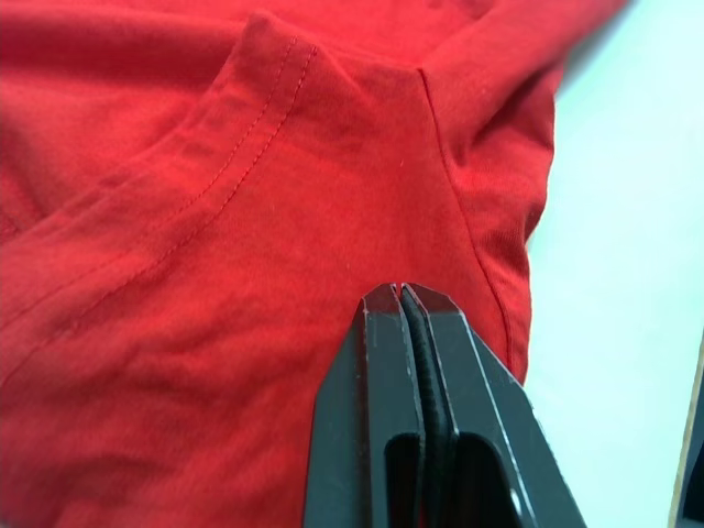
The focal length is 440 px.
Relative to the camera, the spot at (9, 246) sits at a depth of 8.3 cm.
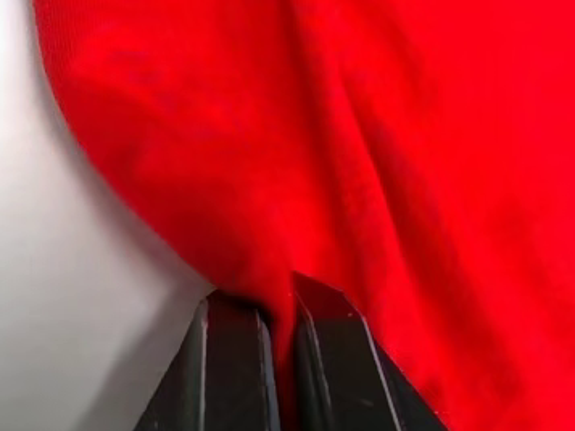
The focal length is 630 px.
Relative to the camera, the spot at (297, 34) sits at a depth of 10.9 cm.
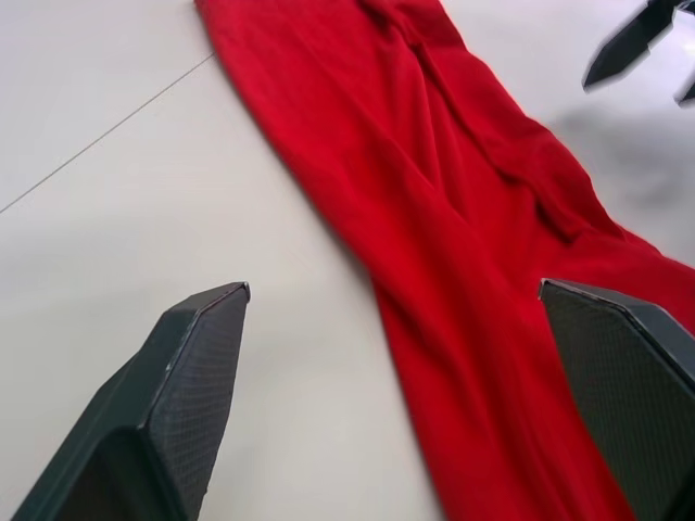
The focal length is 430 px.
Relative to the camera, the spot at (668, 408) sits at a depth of 6.0 cm.
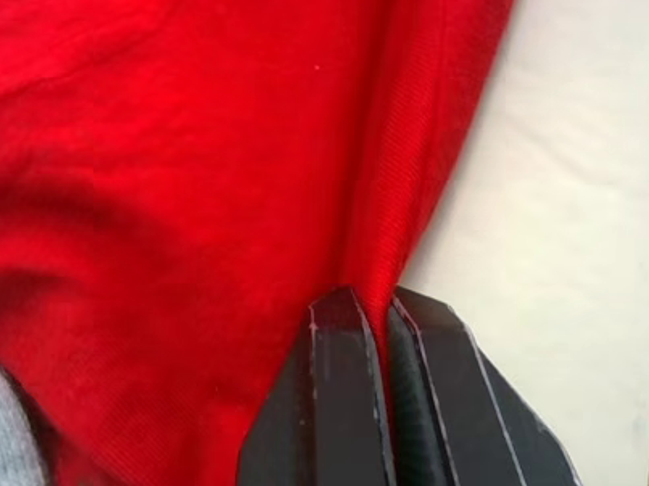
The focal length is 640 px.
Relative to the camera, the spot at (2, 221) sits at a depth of 9.5 cm.
